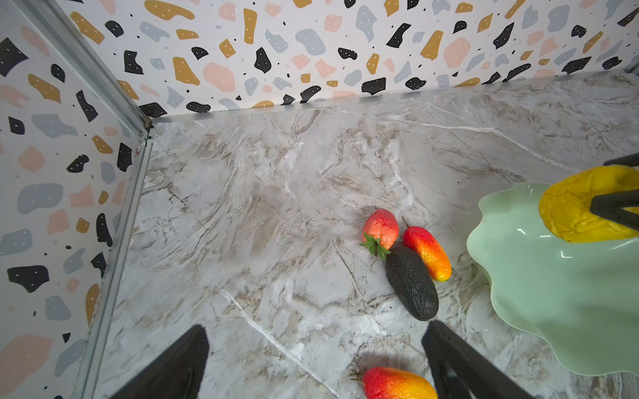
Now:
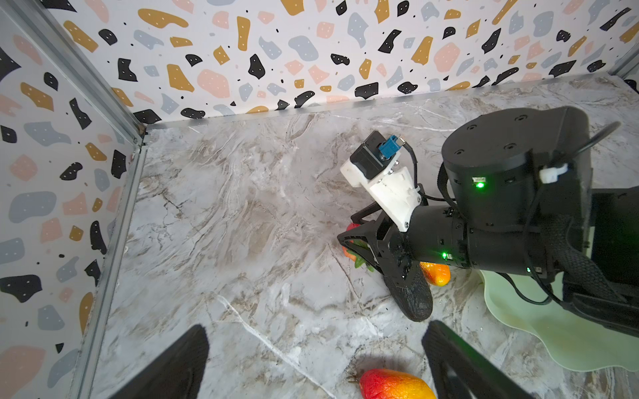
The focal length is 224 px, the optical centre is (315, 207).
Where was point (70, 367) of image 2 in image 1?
[77, 356]
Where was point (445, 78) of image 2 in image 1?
[455, 74]
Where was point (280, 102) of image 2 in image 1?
[285, 96]
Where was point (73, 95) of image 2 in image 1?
[80, 87]
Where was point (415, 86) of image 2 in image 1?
[424, 82]
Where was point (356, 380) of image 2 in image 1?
[358, 377]
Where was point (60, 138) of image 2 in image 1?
[67, 131]
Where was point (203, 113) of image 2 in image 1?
[208, 107]
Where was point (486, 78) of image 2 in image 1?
[497, 74]
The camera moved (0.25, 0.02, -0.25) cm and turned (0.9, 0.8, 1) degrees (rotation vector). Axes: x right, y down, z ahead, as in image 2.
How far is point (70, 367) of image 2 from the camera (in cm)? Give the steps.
Match in image 1: (77, 356)
Lens distortion: small, but non-square pixels can throw off triangulation
Estimated depth ≈ 32.2 cm
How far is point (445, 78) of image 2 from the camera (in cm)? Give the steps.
Match in image 1: (455, 74)
Lens distortion: small, but non-square pixels can throw off triangulation
Estimated depth ≈ 52.9 cm
